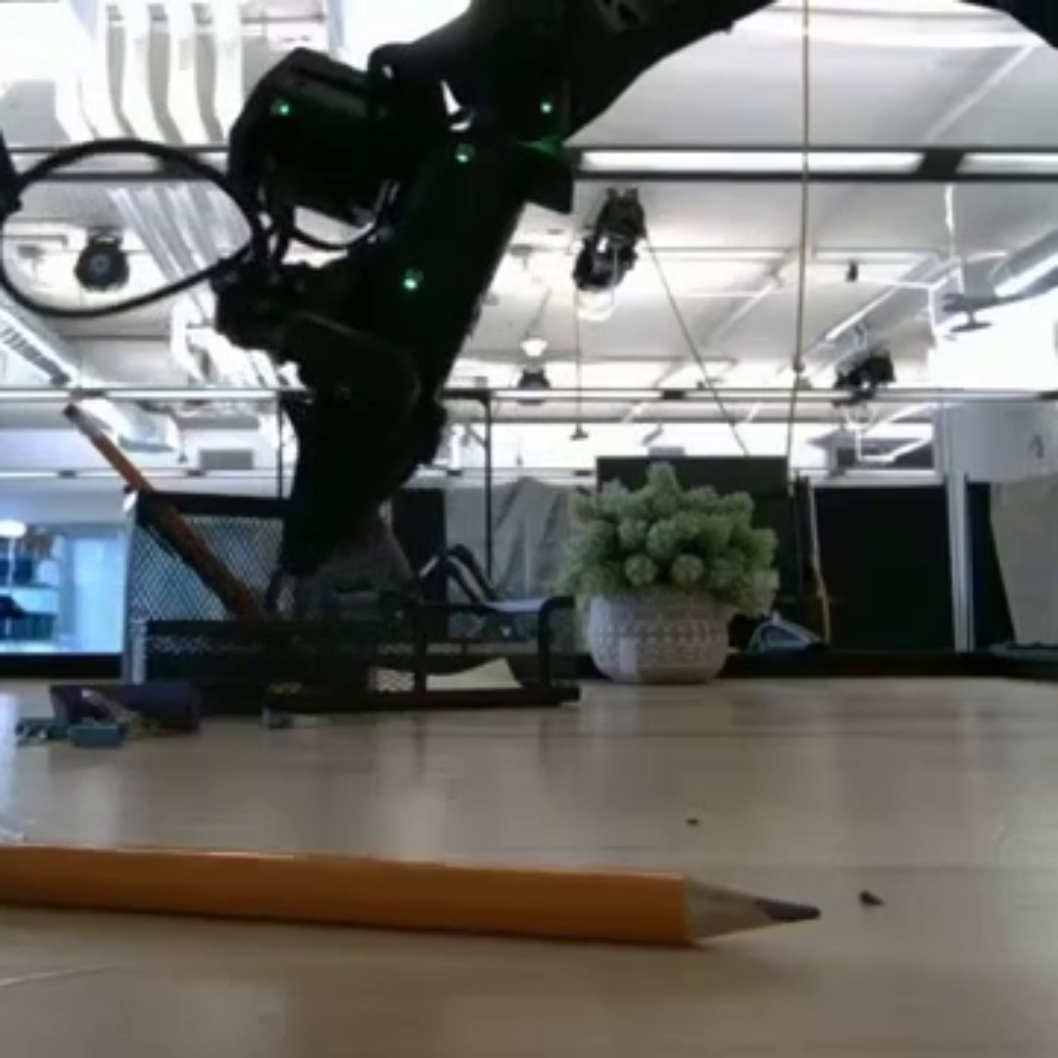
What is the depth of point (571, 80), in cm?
42.2
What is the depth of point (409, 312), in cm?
41.4
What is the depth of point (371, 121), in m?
0.424
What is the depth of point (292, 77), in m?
0.436
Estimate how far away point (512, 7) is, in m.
0.403
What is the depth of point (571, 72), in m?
0.415
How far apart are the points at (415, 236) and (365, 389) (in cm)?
10.3
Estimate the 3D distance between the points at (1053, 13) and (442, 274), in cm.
30.2
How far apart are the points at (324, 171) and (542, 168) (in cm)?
9.7
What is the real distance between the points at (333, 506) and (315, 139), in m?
0.164
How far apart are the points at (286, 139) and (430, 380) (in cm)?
12.8
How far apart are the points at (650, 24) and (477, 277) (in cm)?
13.3
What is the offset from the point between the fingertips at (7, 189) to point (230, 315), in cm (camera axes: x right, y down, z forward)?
9.4, 5.1, 1.3
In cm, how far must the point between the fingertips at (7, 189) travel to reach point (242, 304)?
11.1
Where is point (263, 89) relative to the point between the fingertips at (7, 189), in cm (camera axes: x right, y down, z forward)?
10.7, -5.2, 2.0
